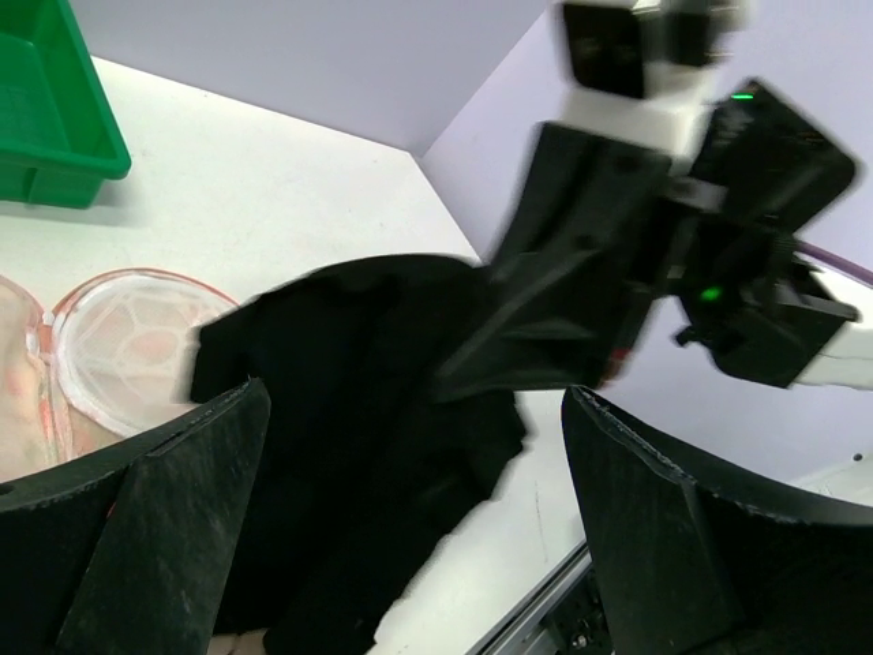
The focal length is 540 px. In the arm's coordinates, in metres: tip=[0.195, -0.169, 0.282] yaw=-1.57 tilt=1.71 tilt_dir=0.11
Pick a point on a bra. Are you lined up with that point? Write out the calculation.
Bra: at (343, 369)
Going straight down, the gripper lands at: (287, 501)
Offset right in the image ≈ -0.012 m (as if seen from straight overhead; perspective puts the point's pixel right of the landing spot)
Offset up in the image ≈ 0.020 m
Image right, in the arm's axes = (cos(yaw), sin(yaw)) = (cos(-1.57), sin(-1.57)) = (0.001, -1.000)
Image up, in the arm's axes = (-sin(yaw), cos(yaw)) = (1.000, 0.001)
Move = offset right · image right + offset up · image up = -0.012 · (0.001, -1.000) + 0.020 · (1.000, 0.001) = (0.020, 0.012) m
New position = tip + move = (0.195, -0.169) + (0.020, 0.012) = (0.215, -0.157) m
Length of the move = √(0.020² + 0.012²) = 0.023 m
Lined up (within 0.02 m)? 0.023 ≥ 0.02, so no
